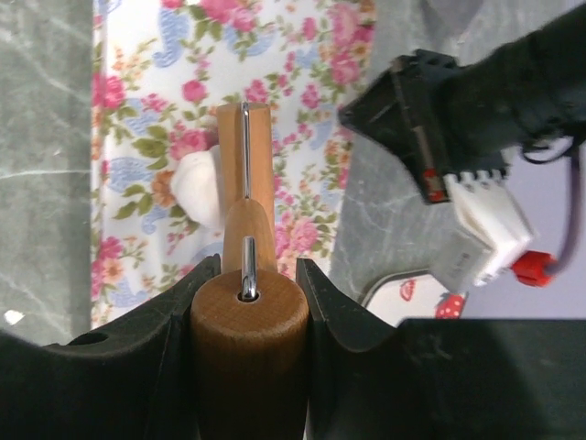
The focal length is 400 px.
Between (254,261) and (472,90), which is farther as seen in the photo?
(472,90)

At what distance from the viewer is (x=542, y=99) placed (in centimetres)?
21.1

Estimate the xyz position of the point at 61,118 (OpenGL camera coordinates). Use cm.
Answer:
(-12.9, 5.7, -21.4)

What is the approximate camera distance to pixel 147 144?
0.248m

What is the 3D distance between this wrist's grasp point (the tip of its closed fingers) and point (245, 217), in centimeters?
2.2

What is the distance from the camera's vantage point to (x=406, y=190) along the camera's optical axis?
45.8 cm

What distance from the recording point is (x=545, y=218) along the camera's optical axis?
590 millimetres

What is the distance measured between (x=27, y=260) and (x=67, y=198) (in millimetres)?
43

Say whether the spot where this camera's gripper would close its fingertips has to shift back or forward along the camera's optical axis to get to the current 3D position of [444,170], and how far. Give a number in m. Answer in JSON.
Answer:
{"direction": "forward", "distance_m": 0.098}

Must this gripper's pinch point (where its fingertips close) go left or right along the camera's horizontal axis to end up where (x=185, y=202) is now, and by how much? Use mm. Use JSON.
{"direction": "left", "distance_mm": 60}

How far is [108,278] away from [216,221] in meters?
0.081

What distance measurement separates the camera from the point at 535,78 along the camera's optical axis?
210 mm

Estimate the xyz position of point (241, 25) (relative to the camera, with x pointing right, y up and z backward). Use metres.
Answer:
(-0.035, 0.131, -0.264)

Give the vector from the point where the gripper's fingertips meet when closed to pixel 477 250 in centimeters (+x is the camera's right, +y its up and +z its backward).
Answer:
(12.2, 0.0, -9.2)

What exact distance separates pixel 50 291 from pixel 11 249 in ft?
0.119

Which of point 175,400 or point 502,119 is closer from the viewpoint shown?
point 175,400

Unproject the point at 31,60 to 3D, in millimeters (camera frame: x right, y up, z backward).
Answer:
(-136, 82, -197)

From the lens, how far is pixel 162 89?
0.798 feet

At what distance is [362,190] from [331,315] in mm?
327

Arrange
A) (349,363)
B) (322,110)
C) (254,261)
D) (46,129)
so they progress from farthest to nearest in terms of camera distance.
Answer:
(322,110), (46,129), (254,261), (349,363)

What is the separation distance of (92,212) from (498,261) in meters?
0.249

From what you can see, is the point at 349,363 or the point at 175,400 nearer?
the point at 349,363

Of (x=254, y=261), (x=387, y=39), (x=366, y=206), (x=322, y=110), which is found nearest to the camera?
(x=254, y=261)

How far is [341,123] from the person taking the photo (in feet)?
1.138

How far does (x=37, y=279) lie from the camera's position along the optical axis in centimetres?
23.2

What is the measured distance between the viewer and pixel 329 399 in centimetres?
7.3

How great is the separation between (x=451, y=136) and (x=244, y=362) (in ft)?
0.695
